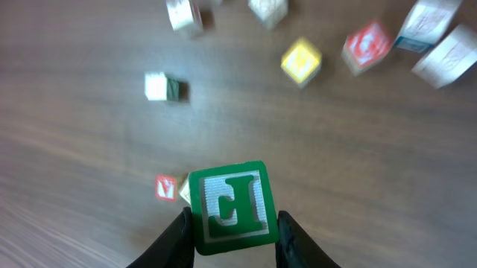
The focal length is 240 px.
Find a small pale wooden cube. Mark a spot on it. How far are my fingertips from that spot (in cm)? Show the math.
Where the fingertips would meet: at (235, 221), depth ~ 9.5 cm
Small pale wooden cube: at (186, 18), depth ~ 29.5 cm
Forward = object depth - fingertip depth = 29.5 - 9.5 = 20.0 cm
Right of the fingertips ~ -6.0 cm
Down from the fingertips ~ -17.6 cm
Total distance = sqrt(forward**2 + right**2 + down**2) = sqrt(20.0**2 + (-6.0)**2 + (-17.6)**2) = 27.3 cm
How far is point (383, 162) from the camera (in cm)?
25.2
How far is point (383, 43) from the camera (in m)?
0.226
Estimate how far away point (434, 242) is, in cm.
23.9
